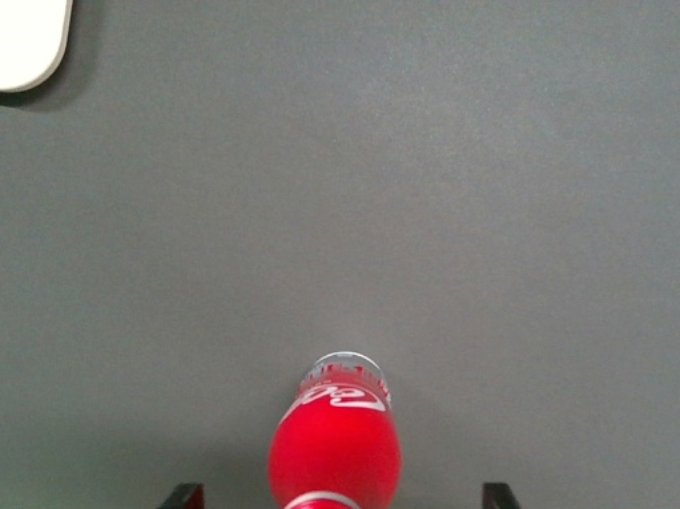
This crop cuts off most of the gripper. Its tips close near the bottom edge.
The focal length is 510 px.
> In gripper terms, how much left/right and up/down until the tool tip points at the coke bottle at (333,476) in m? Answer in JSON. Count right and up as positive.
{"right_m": -0.001, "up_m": 0.007}
